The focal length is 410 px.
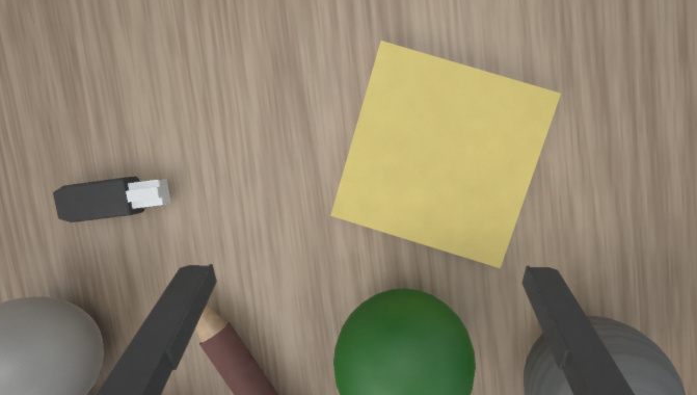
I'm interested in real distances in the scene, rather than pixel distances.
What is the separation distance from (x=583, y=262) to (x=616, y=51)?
9.2 cm

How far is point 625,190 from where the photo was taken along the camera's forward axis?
6.79 inches

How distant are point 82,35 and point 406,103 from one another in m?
0.154

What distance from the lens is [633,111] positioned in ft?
0.552

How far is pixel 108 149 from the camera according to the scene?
0.207m

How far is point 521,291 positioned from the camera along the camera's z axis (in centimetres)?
18.4

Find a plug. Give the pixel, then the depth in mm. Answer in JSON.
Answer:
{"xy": [109, 199], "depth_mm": 196}

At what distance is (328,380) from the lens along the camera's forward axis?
204mm

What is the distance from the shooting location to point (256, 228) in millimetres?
200

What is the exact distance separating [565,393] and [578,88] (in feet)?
0.400

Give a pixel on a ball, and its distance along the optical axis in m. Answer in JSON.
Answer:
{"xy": [404, 365], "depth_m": 0.140}

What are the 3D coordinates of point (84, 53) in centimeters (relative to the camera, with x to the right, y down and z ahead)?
(-12.2, -6.7, 20.3)

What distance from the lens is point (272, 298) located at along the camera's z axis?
0.203 meters

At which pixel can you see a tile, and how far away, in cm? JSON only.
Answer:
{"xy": [444, 153], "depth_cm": 17.4}

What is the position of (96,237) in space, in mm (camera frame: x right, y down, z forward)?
(-122, 20, 213)

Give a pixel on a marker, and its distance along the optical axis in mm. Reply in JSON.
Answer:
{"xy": [248, 382], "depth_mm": 194}

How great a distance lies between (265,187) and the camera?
0.647 feet

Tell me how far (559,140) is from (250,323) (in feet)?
0.548
